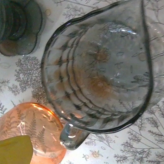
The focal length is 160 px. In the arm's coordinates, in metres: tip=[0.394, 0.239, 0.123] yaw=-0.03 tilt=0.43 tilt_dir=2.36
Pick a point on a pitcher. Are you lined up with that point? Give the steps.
Pitcher: pixel (99, 71)
Spot straight below the gripper: (114, 130)
Gap right in the image: about -0.043 m
Gap up in the image: about 0.029 m
Image right, in the arm's axes = (cos(yaw), sin(yaw)) = (cos(-0.03), sin(-0.03)) = (1.000, -0.030)
Image up, in the arm's axes = (-sin(yaw), cos(yaw)) = (0.030, 1.000)
Move = gap right * image right + gap up * image up = -0.043 * (1.000, -0.030) + 0.029 * (0.030, 1.000) = (-0.042, 0.030) m
New position = tip + move = (0.394, 0.239) + (-0.042, 0.030) = (0.352, 0.269) m
Distance to move = sqrt((-0.042)^2 + 0.030^2) = 0.052 m
Lined up (within 0.02 m)? 0.052 >= 0.02, so no
